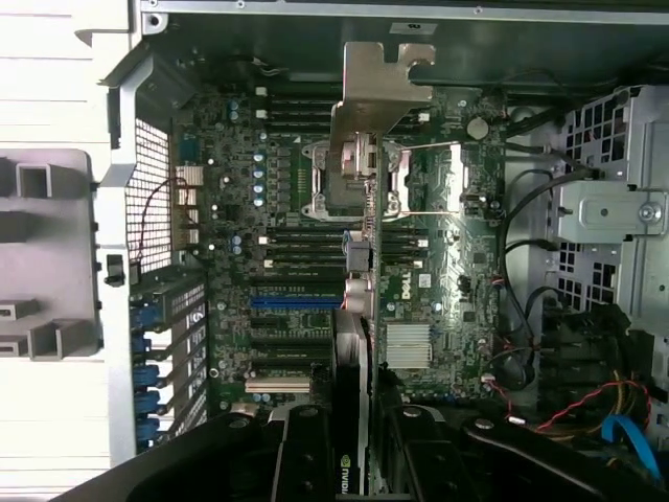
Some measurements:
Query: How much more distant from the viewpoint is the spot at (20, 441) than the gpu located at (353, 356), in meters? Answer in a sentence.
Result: The gap is 0.294m.
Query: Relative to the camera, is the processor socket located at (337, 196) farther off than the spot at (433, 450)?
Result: Yes.
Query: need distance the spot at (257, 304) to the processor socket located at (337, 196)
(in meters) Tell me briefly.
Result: approx 0.128m
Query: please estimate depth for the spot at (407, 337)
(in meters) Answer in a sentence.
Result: The spot at (407, 337) sits about 0.401m away.
